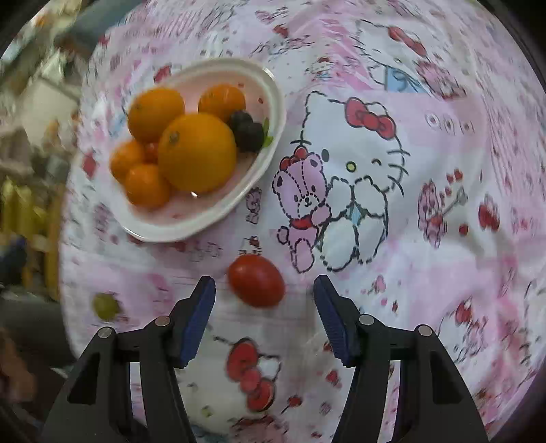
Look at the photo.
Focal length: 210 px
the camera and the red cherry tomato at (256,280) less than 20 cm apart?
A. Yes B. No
A

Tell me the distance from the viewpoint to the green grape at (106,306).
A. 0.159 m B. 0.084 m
A

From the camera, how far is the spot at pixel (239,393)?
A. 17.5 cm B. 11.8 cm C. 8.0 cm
B

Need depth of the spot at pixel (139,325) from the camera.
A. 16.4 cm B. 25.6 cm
A

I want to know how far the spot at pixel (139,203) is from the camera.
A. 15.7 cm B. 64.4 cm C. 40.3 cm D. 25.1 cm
A

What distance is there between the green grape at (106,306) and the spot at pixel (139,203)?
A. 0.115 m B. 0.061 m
A

